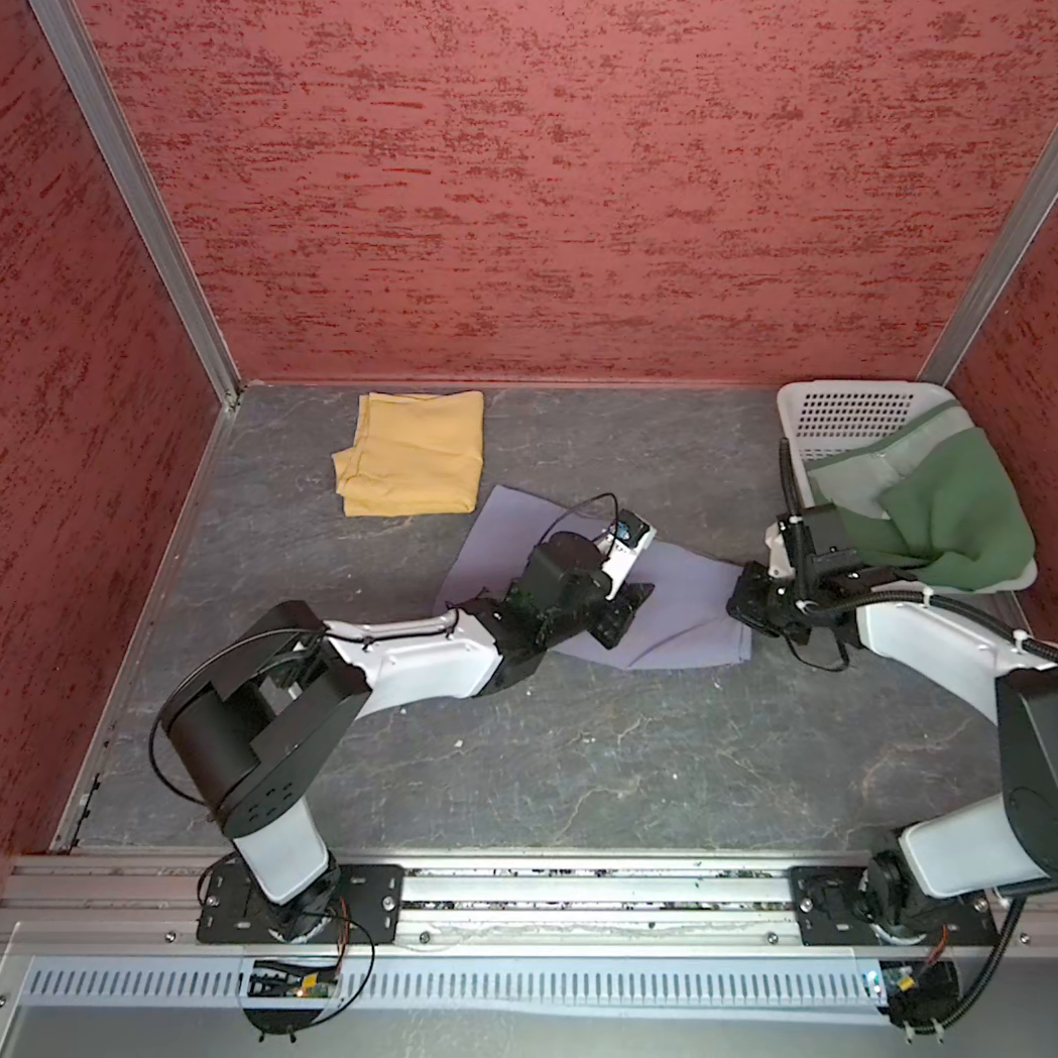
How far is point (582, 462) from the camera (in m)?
1.153
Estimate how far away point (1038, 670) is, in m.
0.484
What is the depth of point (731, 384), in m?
1.289
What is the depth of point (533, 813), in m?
0.815
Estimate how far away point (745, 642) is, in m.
0.878
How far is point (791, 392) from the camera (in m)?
1.110
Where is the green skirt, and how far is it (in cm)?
(935, 490), 100.2 cm
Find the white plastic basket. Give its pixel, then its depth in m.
(816, 419), 1.144 m
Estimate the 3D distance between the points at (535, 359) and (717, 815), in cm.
74.4
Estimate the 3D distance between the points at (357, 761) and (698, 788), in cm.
39.4
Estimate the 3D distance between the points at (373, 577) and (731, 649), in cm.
48.7
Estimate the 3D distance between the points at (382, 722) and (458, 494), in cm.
33.6
